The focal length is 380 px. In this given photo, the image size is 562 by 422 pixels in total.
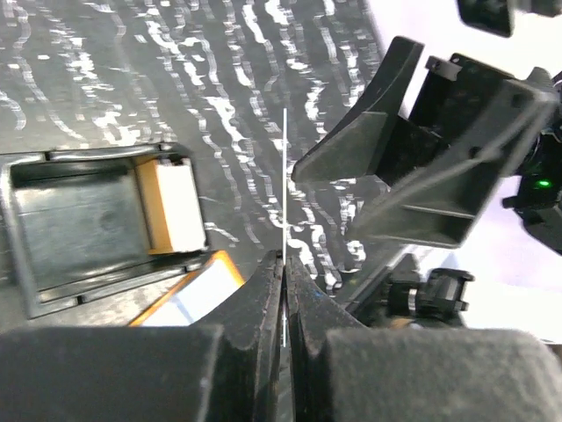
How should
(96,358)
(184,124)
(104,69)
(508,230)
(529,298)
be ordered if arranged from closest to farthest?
(96,358)
(104,69)
(184,124)
(529,298)
(508,230)

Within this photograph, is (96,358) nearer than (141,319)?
Yes

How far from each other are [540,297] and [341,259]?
0.877 ft

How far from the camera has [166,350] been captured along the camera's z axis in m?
0.03

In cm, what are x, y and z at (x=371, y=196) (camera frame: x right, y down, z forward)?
(15.8, -2.5, 65.5)

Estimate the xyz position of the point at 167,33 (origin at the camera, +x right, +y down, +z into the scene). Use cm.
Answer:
(-13.2, -20.5, 44.2)

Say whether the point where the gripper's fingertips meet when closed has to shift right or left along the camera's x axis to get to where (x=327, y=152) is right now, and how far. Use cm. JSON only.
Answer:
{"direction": "right", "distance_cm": 3.0}

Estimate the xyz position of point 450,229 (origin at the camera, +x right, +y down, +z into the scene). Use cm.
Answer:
(10.7, 1.2, 23.7)

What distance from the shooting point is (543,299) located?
0.47 metres

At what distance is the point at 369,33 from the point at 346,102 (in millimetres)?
164

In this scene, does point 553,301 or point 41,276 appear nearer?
point 41,276

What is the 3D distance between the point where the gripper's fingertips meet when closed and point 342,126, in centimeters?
13.8

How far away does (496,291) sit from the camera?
0.51 metres

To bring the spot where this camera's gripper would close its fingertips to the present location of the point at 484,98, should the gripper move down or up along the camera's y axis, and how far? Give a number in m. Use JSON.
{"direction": "up", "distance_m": 0.086}

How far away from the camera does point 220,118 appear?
47.8 cm

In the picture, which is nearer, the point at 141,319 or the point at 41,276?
the point at 41,276

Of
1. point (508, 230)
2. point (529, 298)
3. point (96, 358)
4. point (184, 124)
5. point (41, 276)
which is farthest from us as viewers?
point (508, 230)

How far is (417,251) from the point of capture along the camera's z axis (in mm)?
720

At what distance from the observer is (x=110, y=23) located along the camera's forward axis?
403 millimetres

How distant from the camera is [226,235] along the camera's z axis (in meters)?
0.47

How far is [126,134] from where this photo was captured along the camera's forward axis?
403 mm

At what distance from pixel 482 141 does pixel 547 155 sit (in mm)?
114

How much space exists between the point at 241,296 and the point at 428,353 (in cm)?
7.0

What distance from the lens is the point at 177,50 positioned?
0.45 metres

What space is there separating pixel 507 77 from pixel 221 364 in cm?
23.4

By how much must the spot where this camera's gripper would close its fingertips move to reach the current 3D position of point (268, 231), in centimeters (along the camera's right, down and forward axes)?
(-1.7, 0.8, 35.8)

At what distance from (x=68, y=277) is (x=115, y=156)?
0.13 m
